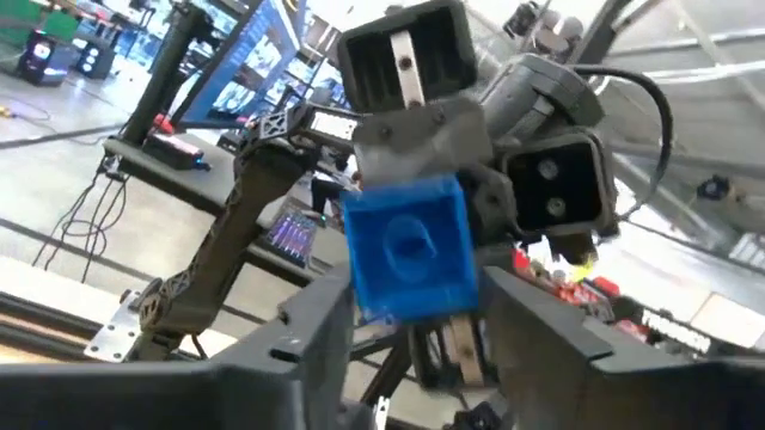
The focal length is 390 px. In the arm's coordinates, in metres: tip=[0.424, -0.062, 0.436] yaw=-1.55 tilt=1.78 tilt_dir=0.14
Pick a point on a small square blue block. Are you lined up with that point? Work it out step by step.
Small square blue block: pixel (408, 233)
Going straight down, the gripper lands at: (421, 286)
Error right in the picture ≈ -0.011 m
Error up in the picture ≈ -0.004 m
Picture right, in the arm's axes = (cos(yaw), sin(yaw)) = (cos(-1.55), sin(-1.55)) = (0.021, -1.000)
Picture up, in the arm's axes = (-sin(yaw), cos(yaw)) = (1.000, 0.021)
Move = error right × picture right + error up × picture up = -0.011 × (0.021, -1.000) + (-0.004) × (1.000, 0.021) = (-0.004, 0.011) m
New position = tip + move = (0.424, -0.062) + (-0.004, 0.011) = (0.420, -0.051) m
Distance to move = √((-0.004)² + 0.011²) = 0.012 m
Lined up (within 0.02 m)? 0.012 < 0.02, so yes
